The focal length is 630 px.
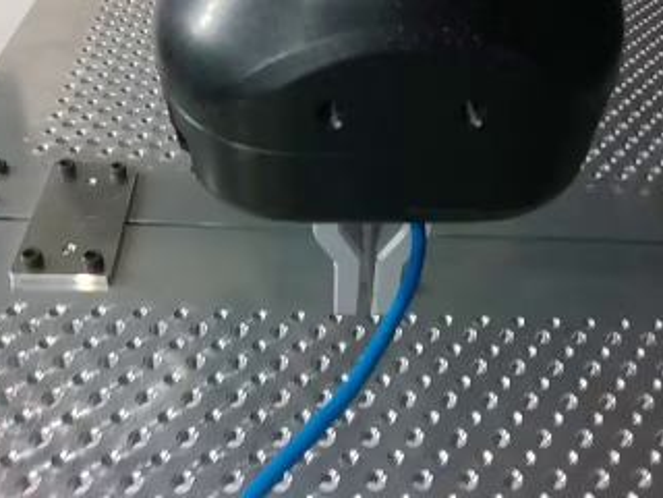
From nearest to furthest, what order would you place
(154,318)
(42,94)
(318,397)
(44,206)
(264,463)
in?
(264,463), (318,397), (154,318), (44,206), (42,94)

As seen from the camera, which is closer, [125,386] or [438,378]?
[125,386]

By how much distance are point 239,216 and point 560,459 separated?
0.217 meters

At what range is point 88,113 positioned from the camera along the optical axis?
17.45 inches

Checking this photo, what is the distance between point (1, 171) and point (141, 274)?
126 millimetres

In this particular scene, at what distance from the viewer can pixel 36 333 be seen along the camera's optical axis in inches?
11.76

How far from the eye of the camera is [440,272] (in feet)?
1.192

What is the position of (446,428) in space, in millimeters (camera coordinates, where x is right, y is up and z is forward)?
(52, -82, 286)

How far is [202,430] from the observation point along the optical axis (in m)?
0.271

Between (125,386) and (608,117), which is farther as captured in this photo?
(608,117)

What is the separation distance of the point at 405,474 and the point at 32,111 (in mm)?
350

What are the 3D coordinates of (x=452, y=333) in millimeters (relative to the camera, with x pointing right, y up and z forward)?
(63, -44, 330)

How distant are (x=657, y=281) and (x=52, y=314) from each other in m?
0.340

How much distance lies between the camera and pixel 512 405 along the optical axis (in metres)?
0.301

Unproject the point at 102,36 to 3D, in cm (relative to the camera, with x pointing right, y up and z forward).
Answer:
(-19.1, 17.7, 53.0)

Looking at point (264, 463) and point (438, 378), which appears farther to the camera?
point (438, 378)

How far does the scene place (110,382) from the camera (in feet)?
0.930

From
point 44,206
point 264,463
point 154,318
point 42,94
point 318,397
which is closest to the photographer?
point 264,463

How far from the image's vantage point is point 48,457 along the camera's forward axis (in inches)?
9.99

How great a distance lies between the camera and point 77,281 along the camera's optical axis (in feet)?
1.064

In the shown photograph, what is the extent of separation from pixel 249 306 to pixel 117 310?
66 mm

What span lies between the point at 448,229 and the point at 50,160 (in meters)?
0.254

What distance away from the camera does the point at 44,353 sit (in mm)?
291
